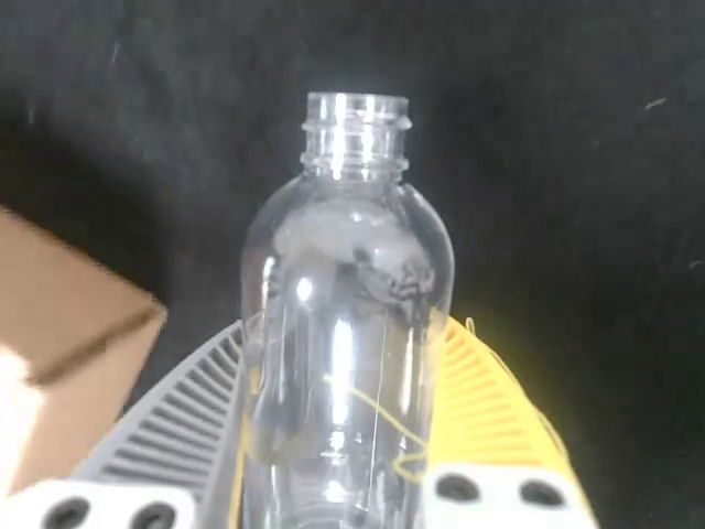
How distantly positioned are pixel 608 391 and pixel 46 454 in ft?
0.464

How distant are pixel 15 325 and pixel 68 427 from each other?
0.028 m

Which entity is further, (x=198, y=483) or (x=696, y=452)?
(x=696, y=452)

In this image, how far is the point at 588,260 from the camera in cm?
13.2

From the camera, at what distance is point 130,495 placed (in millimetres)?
72

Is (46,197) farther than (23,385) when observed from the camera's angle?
Yes

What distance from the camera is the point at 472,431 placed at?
92 millimetres

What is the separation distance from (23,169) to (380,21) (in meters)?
0.112

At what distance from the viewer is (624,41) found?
123mm

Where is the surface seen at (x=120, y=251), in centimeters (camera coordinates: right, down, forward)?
(-6.6, -0.2, 15.0)

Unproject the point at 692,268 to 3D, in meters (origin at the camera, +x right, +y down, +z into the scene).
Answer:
(0.091, 0.002, 0.129)

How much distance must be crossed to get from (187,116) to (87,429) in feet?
0.290

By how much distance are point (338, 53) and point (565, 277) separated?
84 millimetres

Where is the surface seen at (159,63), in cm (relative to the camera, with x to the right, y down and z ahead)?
(-5.0, -5.4, 13.9)

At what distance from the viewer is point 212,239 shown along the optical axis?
14.5 centimetres

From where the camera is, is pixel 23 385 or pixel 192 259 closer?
pixel 23 385

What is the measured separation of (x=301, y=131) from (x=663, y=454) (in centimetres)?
13.3

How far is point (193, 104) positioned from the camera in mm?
139

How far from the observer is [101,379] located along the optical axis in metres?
0.126

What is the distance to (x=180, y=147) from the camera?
0.466ft

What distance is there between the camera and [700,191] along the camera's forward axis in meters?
0.126
